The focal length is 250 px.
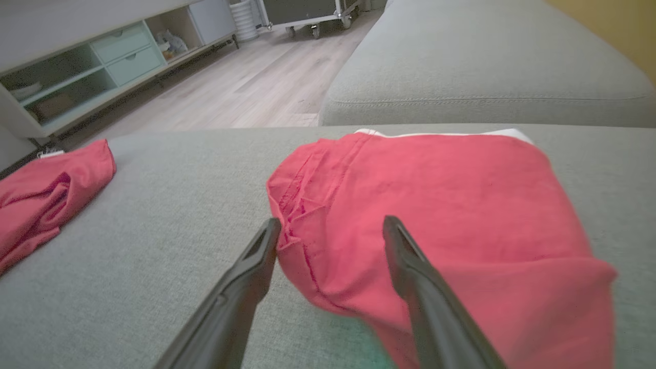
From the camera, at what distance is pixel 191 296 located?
0.589ft

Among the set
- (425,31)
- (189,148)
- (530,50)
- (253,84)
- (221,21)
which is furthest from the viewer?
(221,21)

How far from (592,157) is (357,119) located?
332 mm

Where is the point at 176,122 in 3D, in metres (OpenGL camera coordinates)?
(-0.876, 0.479, -1.449)

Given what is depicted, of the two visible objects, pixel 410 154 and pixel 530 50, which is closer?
pixel 410 154

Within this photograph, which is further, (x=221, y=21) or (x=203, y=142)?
(x=221, y=21)

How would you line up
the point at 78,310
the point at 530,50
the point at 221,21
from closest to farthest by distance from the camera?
1. the point at 78,310
2. the point at 530,50
3. the point at 221,21

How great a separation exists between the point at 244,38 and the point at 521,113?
316.2cm

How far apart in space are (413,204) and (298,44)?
2547 mm

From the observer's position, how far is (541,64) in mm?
389

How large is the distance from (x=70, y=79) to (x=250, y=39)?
1.869 meters

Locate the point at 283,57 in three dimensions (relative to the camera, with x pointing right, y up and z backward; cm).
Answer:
(-35.4, 118.1, -200.5)

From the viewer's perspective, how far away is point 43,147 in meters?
1.562

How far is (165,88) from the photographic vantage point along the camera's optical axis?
203.9 cm

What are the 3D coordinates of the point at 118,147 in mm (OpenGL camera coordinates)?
(-363, 100, -429)

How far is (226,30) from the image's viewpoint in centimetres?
236.6

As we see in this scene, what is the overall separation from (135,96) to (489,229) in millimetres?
2724

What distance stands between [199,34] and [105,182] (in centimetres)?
245.2

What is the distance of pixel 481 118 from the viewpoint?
399 mm

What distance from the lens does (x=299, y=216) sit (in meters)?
0.137

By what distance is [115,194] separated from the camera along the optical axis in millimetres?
298

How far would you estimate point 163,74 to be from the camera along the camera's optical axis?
2350 mm

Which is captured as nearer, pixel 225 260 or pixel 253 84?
pixel 225 260
